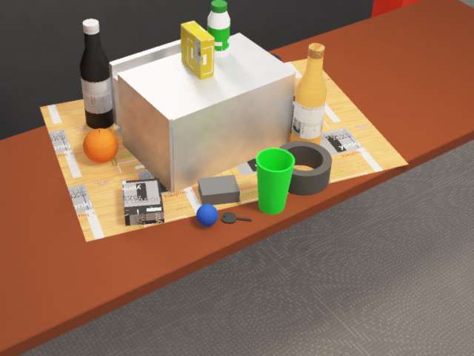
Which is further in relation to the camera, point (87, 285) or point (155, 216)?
point (155, 216)

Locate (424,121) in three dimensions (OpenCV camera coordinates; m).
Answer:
(0.409, -0.124, 1.622)

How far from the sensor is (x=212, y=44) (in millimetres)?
1368

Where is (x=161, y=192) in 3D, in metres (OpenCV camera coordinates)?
(-0.139, 0.027, 1.367)

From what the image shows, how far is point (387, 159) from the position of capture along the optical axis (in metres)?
1.51

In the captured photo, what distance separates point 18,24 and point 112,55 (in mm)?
274

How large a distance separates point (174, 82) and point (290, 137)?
29.8 centimetres

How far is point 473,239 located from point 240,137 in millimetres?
1513

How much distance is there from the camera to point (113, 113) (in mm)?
1538

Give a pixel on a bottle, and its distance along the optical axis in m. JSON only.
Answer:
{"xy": [95, 79], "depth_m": 1.479}

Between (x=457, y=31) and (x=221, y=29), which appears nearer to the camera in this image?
(x=221, y=29)

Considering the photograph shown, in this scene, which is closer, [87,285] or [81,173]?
[87,285]

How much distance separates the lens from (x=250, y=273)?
8.182 ft

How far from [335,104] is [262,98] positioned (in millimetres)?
299

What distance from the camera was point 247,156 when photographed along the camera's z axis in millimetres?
1483

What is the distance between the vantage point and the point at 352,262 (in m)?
2.55

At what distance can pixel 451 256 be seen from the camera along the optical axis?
2.59 metres

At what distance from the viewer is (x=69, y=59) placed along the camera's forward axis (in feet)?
6.03
